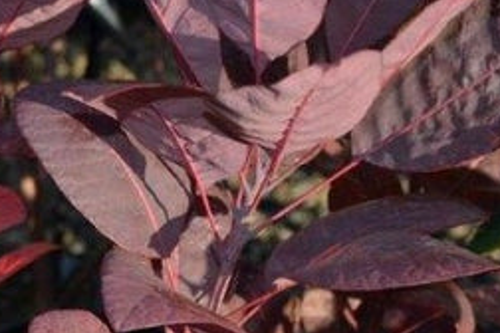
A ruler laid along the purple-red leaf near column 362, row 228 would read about 7.6 cm.
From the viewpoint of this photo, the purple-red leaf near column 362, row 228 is 79.5 cm away.
